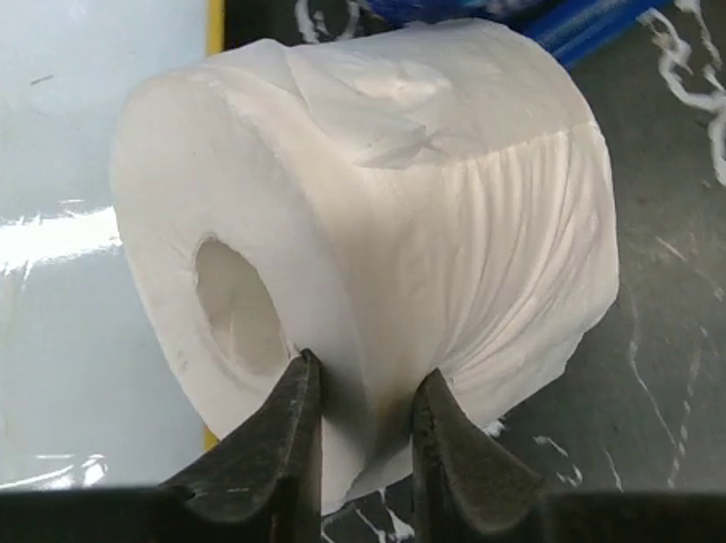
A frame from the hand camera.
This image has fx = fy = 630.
which farther pixel <576, 397> or pixel <249, 115>: pixel <576, 397>
distance from camera to pixel <426, 398>: 4.8 in
pixel <584, 126> camera range: 6.7 in
pixel <139, 103> depth: 6.1 in
lens-to-pixel <441, 350> distance: 5.6 in
pixel <412, 306>–pixel <139, 103> distance: 3.2 in
